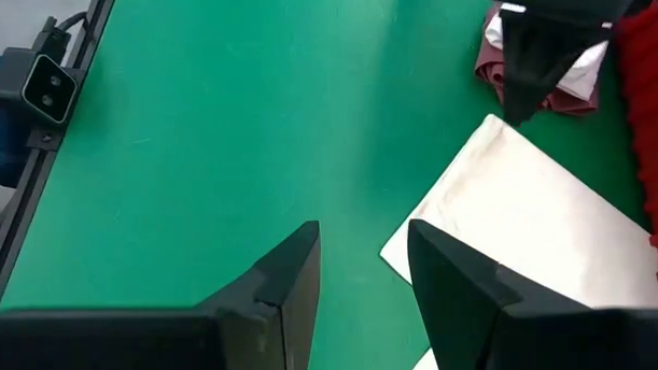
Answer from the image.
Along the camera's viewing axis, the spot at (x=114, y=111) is 310 mm out.
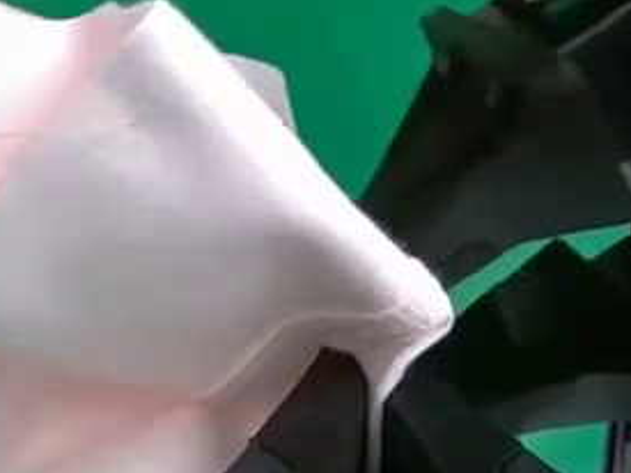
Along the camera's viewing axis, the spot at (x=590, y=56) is 114 mm out.
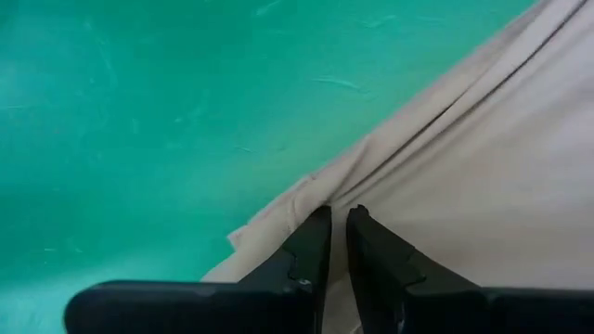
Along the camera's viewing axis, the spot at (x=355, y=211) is 101 mm out.
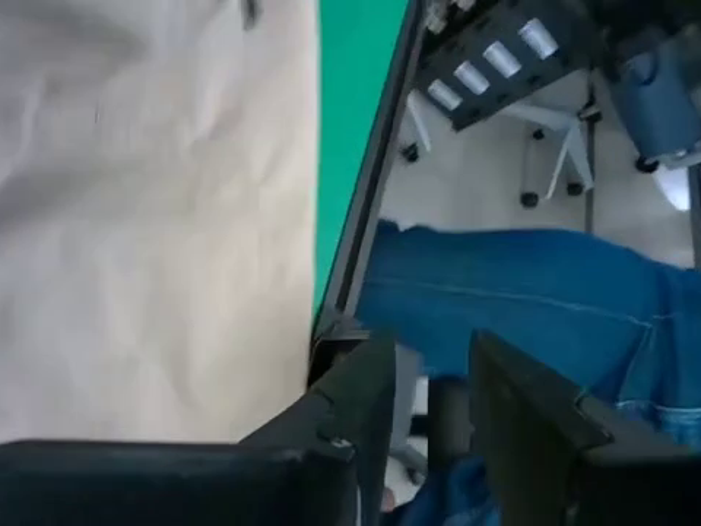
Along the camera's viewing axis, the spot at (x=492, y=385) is 83 mm out.
